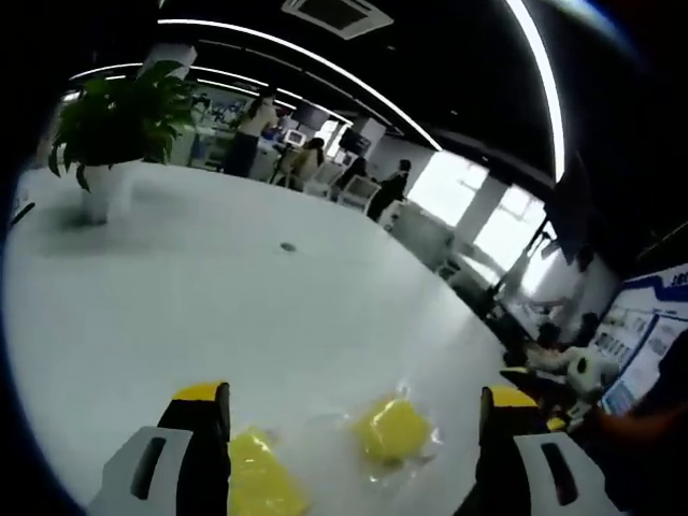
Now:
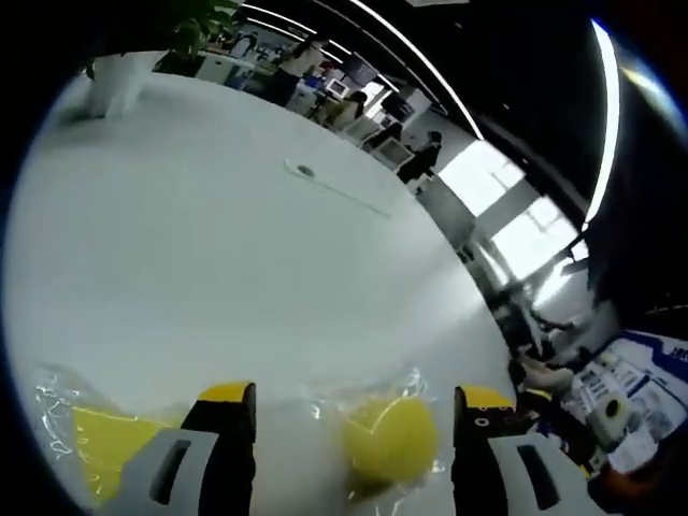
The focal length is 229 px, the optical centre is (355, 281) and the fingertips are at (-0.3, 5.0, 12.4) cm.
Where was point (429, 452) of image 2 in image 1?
[428, 430]
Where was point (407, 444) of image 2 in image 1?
[408, 427]
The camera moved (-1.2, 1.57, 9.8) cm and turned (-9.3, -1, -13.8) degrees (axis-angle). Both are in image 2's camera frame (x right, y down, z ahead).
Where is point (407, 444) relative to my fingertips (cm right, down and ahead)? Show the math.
Match in image 1: (408, 427)
Lens distortion: significant, but it mostly cancels in the depth
Without the rotation = (408, 427) rotated by (9.3, 1, 13.8) degrees = (378, 388)
Parallax in y = 388 − 444 = -56 px
Pixels from centre = 388 − 281 = 107 px
Depth = (focal length × move down − pixels from centre × move ahead) / parallax = (229 × 1.57 − 107 × 9.8) / (-56) = (359.53 − 1048.6) / (-56) = -689.07 / (-56) = 12.3 cm
Right of the camera ≈ 3.5 cm
Down from the camera ≈ 11.1 cm
From the fingertips = (right, down, depth) − fingertips = (3.5, 11.1, 12.3) − (-0.3, 5.0, 12.4) = (3.8, 6.1, -0.1) cm
Between the fingers? no
